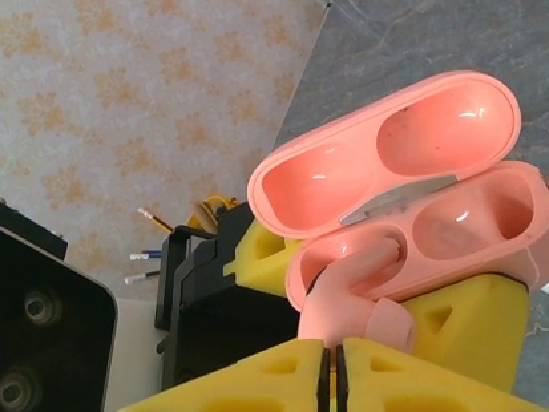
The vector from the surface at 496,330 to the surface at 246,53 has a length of 76.5 centimeters.
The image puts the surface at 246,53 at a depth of 81.1 centimeters.
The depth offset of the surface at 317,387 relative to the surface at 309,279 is -4.7 centimeters.
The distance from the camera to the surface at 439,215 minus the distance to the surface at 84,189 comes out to -59.1 centimeters.
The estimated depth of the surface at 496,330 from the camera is 9.8 centimeters.
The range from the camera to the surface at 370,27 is 70.4 centimeters.
